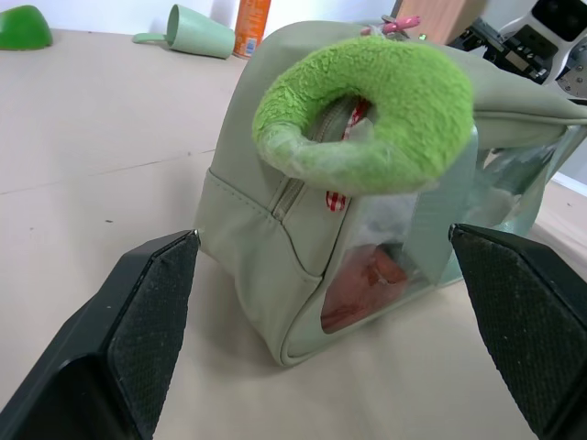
Between the point at (570, 284) and the keychain @ (367, 110), which is further from where the shot was taken?
the keychain @ (367, 110)

Does the point at (204, 407) lie beyond 70 millimetres of the camera?
yes

Say which is more distant from the camera: the point at (306, 247) or the point at (533, 55).
the point at (533, 55)

Out of the point at (179, 216) and the point at (361, 108), which one is the farther away?
the point at (179, 216)

I'd like the distance from the camera to the point at (551, 318). [millimeters] Roughly is fine. Spell it out.
sixty-four millimetres

Estimate how far the keychain @ (367, 110) lies from the point at (306, 247) in the physical scene. [millimeters] Roughly is fine. Spell it out.
fifty-six millimetres

Estimate how far the point at (204, 407) lies from the point at (179, 216) in the physical scene. [millimeters] Roughly is fine. Spell it out.
one hundred forty-three millimetres

